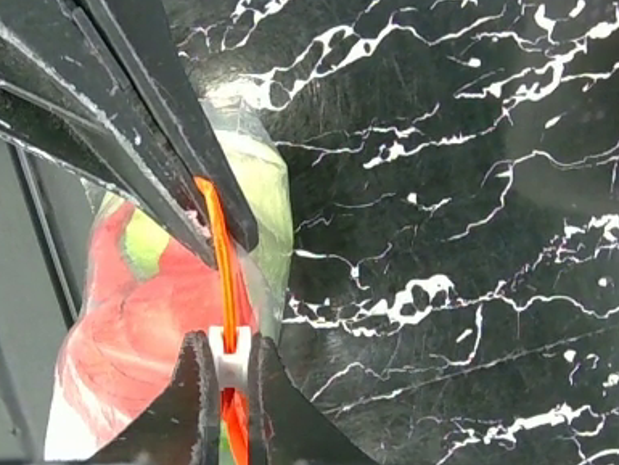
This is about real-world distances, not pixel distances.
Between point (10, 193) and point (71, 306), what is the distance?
0.278ft

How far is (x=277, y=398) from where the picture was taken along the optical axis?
101 mm

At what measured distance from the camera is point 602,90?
40.4 centimetres

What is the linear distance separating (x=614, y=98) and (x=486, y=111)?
76mm

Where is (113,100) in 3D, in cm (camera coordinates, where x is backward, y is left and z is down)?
(-12.0, 3.8, -2.5)

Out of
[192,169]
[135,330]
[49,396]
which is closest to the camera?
[192,169]

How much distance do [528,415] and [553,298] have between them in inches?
2.94

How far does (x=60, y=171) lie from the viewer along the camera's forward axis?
40.3cm

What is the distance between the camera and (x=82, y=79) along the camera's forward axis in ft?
0.382

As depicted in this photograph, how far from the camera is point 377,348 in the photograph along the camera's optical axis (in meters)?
0.400

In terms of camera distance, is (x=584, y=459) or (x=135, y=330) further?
(x=584, y=459)

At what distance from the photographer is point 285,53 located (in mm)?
402

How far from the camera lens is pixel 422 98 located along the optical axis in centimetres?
40.2

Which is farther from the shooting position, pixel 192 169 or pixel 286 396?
pixel 192 169

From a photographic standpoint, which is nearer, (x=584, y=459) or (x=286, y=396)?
(x=286, y=396)

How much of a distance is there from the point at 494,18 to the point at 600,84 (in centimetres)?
7.5

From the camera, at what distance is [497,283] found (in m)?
0.401

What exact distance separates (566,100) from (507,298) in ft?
0.411

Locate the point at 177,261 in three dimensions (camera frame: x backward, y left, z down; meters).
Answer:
(-0.166, 0.035, 0.008)

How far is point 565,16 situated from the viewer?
40.4 centimetres

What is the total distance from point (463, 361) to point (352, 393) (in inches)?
2.82

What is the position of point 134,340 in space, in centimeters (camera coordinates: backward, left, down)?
(-16.8, 4.8, 3.0)

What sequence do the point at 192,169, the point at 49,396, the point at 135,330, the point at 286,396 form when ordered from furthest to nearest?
the point at 49,396
the point at 135,330
the point at 192,169
the point at 286,396
